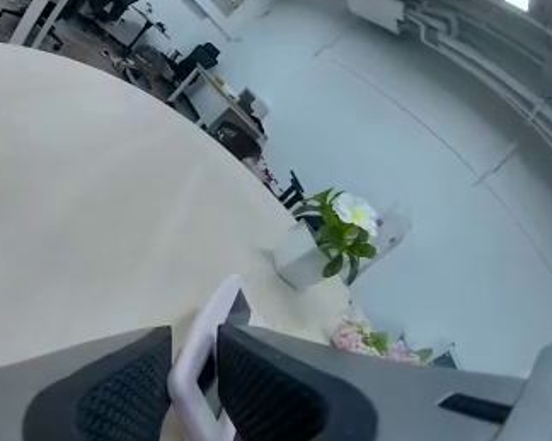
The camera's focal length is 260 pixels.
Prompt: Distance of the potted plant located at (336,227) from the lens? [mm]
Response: ~336 millimetres.

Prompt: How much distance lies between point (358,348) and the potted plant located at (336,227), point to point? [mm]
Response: ~179 millimetres.

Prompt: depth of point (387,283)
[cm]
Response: ~263.9 centimetres.

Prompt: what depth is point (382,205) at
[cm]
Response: ~285.0 centimetres.

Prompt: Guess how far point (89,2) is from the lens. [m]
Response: ~2.308 metres.

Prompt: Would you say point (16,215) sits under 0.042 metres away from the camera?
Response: No.

